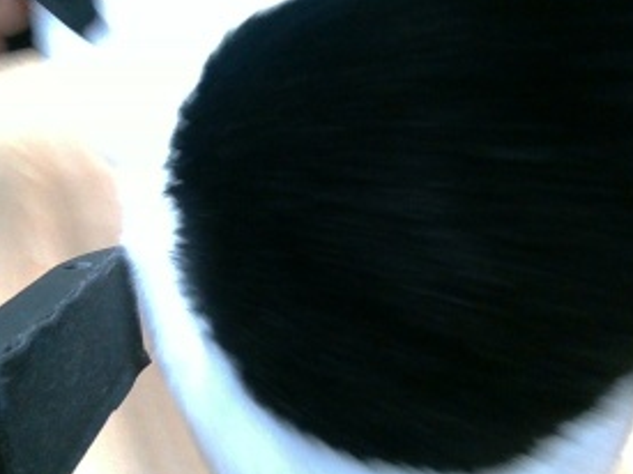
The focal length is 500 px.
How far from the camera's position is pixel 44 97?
1.377 feet

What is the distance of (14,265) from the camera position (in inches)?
11.16

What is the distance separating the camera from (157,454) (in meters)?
0.202

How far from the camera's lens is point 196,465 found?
0.197 m

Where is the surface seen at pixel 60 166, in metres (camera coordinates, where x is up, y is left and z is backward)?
(0.048, 0.174, -0.348)

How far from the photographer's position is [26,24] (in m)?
0.215

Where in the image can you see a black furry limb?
[493,222]

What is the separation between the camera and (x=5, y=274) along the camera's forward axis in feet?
0.916

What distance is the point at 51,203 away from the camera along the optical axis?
320mm

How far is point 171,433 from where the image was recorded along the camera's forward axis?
0.207m
